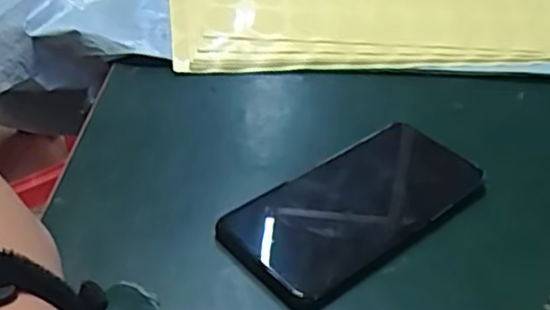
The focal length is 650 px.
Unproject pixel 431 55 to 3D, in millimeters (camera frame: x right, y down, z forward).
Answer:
(121, -76, 511)

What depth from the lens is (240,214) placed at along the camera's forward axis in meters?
0.353

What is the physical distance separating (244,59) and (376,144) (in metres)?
0.133

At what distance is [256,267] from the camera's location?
328 millimetres

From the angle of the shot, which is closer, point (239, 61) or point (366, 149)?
point (366, 149)

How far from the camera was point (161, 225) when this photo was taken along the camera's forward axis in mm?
353

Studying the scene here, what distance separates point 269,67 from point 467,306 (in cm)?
24.0

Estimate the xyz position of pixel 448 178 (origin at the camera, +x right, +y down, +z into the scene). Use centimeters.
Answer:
(10.2, 1.4, 38.5)

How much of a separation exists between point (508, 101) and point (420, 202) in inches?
6.02

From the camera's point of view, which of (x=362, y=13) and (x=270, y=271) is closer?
(x=270, y=271)

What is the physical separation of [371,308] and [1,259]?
0.571ft

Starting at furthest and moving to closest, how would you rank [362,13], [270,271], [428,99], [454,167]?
1. [362,13]
2. [428,99]
3. [454,167]
4. [270,271]

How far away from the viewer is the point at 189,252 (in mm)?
339

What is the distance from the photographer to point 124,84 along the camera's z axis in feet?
1.547

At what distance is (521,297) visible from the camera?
1.084ft

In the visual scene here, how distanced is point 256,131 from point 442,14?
0.653ft

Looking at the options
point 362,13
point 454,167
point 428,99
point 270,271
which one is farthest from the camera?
point 362,13

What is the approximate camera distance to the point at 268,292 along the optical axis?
0.321 m

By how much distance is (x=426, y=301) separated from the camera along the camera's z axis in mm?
323

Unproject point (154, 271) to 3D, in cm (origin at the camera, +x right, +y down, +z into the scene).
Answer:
(-6.1, 5.9, 32.6)

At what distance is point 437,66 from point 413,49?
0.022m

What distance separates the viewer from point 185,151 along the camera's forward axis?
0.406 metres

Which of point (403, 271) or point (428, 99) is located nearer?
point (403, 271)
